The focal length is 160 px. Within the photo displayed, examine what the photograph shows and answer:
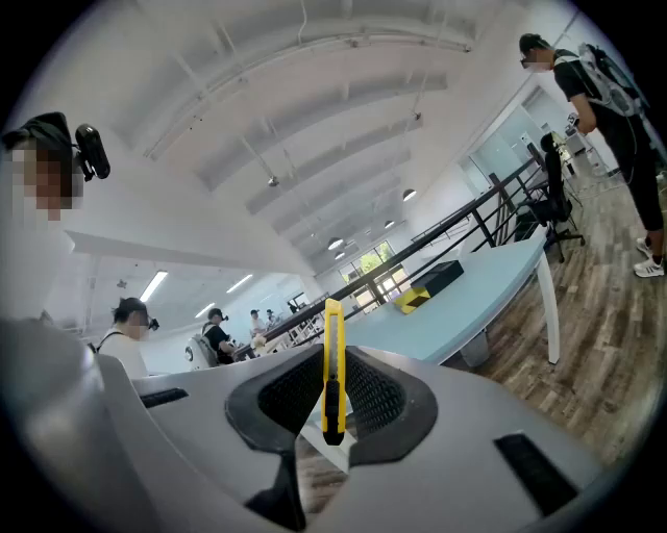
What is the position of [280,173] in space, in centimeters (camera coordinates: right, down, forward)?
(-119.6, -210.9, 306.7)

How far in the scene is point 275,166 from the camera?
2806 millimetres

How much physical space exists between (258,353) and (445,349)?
120.7cm

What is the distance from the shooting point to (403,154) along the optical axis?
435.0 centimetres

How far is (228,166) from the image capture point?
210.0 cm

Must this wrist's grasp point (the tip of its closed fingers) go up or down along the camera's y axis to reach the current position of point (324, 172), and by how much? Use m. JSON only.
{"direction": "up", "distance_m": 2.570}

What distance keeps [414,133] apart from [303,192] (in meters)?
3.804

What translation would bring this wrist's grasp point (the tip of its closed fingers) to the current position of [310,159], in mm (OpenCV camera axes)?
(-560, -2525, 3024)

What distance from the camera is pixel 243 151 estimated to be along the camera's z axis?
2.026m

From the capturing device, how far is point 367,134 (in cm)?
309.6

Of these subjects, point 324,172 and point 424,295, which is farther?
point 324,172

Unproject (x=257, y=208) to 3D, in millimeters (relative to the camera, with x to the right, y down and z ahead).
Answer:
(-1961, -1527, 3630)

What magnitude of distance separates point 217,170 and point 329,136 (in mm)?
2299

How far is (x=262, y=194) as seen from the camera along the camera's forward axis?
10.983 feet

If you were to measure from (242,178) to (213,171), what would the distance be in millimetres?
655

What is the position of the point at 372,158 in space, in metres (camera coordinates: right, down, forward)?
(1.104, -3.247, 4.029)

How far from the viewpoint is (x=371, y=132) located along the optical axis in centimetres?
307.8

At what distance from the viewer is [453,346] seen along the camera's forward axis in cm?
37.2

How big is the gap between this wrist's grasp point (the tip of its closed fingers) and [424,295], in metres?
0.772

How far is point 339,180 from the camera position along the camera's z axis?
170.35 inches

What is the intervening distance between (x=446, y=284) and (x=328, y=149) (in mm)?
3738

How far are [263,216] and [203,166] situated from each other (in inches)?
87.32

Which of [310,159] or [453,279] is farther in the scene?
[310,159]

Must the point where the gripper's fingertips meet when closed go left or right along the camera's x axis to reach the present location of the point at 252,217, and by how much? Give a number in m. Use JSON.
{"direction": "left", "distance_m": 2.118}
